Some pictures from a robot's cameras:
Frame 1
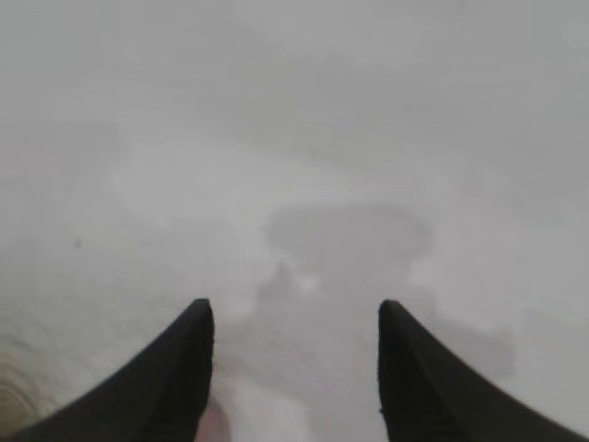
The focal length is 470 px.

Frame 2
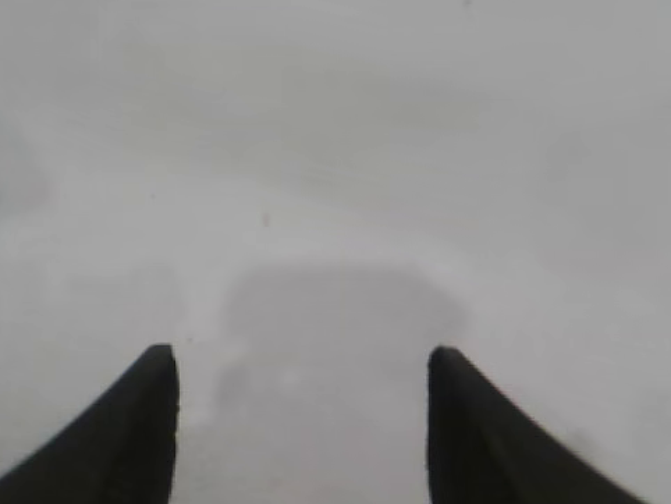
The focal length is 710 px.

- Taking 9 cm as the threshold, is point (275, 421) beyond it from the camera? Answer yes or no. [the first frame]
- Yes.
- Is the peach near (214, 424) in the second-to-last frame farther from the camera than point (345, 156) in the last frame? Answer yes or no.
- No.
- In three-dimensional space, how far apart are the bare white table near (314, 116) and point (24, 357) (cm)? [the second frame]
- 13.3 cm.
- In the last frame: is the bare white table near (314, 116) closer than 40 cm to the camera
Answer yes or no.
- Yes.
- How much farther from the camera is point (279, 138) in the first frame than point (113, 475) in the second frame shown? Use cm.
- 15.3 cm.
